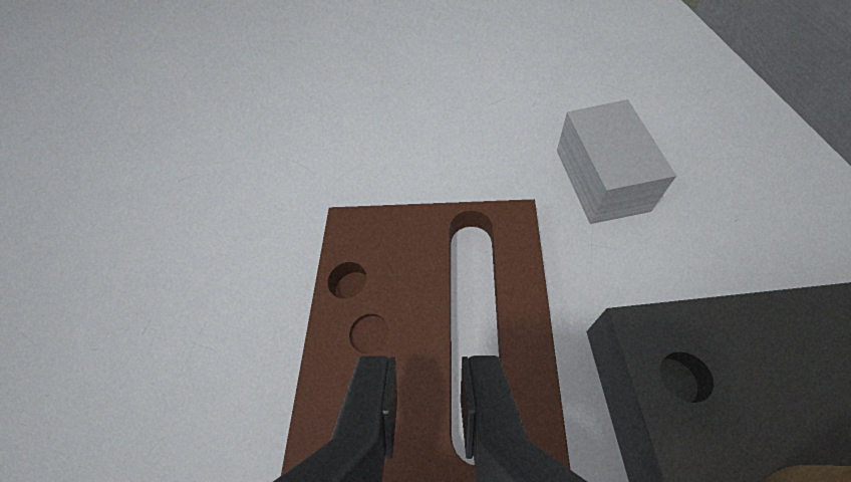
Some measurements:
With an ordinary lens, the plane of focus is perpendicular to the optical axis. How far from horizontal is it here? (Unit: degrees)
approximately 30°
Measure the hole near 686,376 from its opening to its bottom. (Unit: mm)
approximately 10 millimeters
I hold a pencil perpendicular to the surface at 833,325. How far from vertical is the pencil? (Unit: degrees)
approximately 0°
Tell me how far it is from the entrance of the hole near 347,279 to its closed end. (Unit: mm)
approximately 11 millimeters
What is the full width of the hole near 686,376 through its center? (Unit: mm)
approximately 15 millimeters
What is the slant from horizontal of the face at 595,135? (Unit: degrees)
approximately 0°
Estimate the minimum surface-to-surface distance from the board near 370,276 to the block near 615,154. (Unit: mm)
approximately 25 millimeters
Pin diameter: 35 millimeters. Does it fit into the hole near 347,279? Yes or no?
no
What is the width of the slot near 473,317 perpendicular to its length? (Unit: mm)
approximately 19 millimeters
